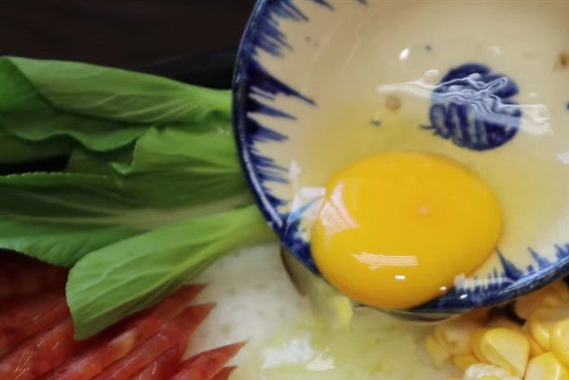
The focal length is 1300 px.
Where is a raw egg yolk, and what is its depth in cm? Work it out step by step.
Location: (404, 227)
Edges: (312, 251), (499, 206)
Apparent span = √((499 - 312)² + (251 - 206)²) = 192 px
Actual span ≈ 4.1 cm
Depth = focal length · actual span / apparent span = 1300 · 4.1 / 192 = 27.8 cm
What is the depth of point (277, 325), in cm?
29.3
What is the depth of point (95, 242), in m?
0.283
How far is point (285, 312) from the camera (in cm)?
29.6
